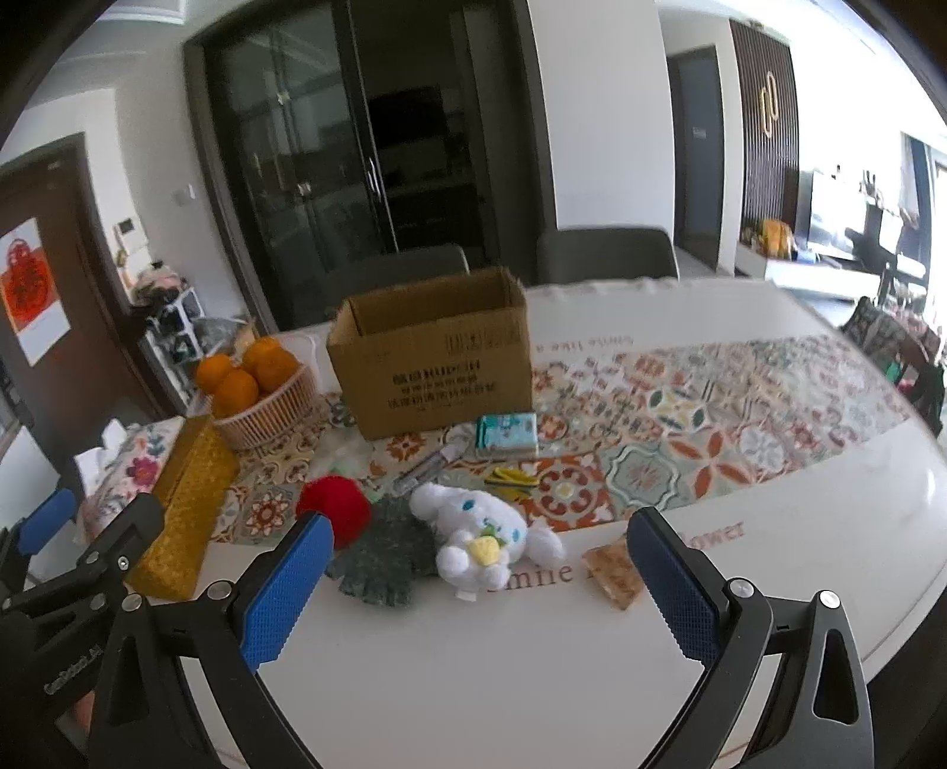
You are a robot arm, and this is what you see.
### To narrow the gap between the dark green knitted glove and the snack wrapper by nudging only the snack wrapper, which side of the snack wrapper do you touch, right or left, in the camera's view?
Right

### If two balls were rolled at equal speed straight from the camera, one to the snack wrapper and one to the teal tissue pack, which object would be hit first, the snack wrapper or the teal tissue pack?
The snack wrapper

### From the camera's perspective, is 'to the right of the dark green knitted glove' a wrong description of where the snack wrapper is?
No

